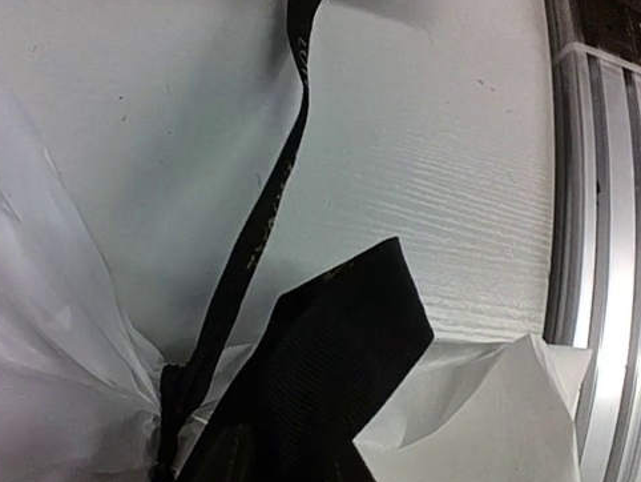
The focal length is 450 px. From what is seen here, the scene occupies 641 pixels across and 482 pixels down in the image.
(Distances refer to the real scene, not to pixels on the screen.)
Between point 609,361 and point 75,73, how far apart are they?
308mm

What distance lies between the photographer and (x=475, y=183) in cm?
21.1

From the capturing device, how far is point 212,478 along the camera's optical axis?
0.072 m

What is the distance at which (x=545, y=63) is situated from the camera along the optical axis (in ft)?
0.762

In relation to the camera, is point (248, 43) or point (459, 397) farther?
point (248, 43)

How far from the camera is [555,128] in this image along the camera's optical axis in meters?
0.224

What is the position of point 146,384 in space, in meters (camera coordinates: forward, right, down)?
(0.128, -0.053, 0.045)

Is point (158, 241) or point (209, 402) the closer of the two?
point (209, 402)

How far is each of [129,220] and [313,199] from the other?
83 millimetres

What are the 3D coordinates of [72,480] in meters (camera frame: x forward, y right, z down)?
(0.093, -0.062, 0.063)

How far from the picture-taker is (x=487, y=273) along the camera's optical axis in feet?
0.668

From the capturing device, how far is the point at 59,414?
0.095 m

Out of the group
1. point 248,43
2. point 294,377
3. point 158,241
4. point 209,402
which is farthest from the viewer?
point 248,43

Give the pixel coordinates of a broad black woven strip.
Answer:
[329,353]

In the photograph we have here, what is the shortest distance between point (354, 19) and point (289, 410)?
20.5cm

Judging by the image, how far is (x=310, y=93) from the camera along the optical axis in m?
0.210

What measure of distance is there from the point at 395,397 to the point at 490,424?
0.032m

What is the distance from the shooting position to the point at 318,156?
20.4 centimetres
